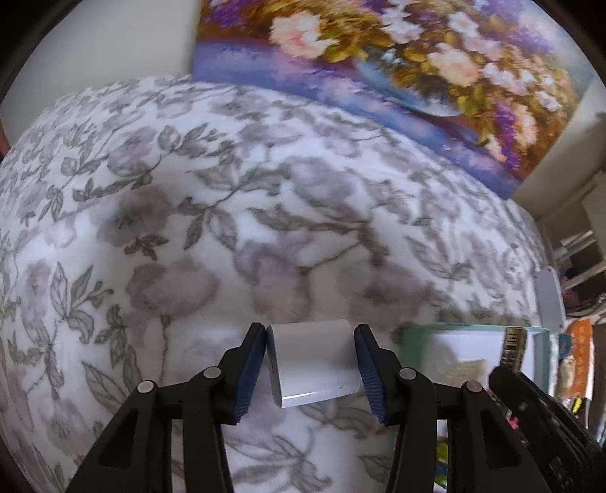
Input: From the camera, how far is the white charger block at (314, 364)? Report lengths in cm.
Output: The depth is 10.6 centimetres.
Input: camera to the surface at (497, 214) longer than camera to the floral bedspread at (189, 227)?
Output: Yes.
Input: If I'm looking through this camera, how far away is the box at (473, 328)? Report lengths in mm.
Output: Depth: 157 millimetres.
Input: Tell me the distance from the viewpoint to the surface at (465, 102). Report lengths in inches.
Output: 8.2 inches, roughly.
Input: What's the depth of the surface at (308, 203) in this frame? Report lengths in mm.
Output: Around 189 millimetres.
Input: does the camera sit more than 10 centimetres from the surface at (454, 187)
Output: Yes.
